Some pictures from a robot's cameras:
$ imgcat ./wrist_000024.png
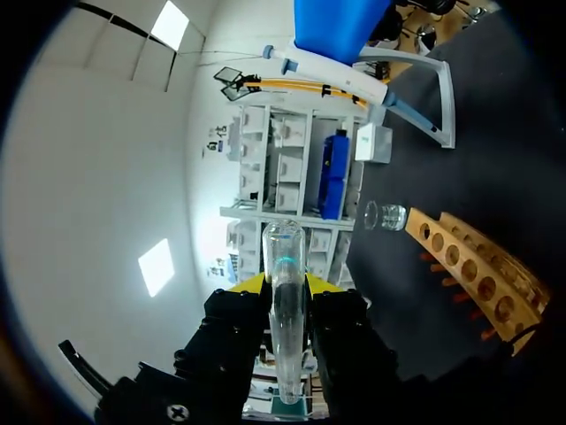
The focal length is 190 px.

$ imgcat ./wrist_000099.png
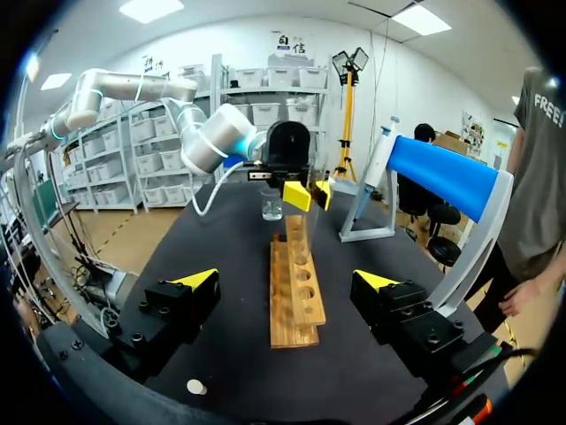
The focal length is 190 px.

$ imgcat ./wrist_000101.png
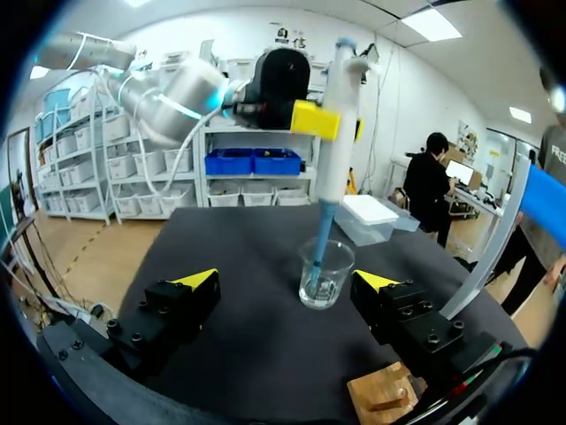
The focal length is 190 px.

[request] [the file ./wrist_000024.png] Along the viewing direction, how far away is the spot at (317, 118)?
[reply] The spot at (317, 118) has a depth from the camera of 212 cm.
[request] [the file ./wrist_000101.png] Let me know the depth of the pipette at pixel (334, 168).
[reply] In camera coordinates, the pipette at pixel (334, 168) has a depth of 15 cm.
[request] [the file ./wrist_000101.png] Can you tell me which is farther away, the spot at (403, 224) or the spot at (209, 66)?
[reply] When the spot at (403, 224) and the spot at (209, 66) are compared by camera distance, the farther is the spot at (403, 224).
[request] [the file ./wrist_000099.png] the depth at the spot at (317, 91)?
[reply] The spot at (317, 91) appears at a camera distance of 161 cm.
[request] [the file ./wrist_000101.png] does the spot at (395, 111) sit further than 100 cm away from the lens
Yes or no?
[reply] yes
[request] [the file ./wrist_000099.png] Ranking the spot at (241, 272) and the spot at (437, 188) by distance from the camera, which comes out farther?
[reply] Of the pair the spot at (241, 272) and the spot at (437, 188), the one farther out is the spot at (241, 272).
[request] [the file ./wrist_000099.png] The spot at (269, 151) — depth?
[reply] The spot at (269, 151) lies at roughly 28 cm from the camera.
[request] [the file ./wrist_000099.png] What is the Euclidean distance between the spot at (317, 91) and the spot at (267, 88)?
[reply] Measured in 3D, the distance from the spot at (317, 91) to the spot at (267, 88) is 50 cm.
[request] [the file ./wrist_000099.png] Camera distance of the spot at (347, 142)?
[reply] The z-distance from the camera to the spot at (347, 142) is 182 cm.
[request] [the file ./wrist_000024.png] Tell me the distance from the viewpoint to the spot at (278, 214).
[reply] The z-distance from the camera to the spot at (278, 214) is 196 cm.
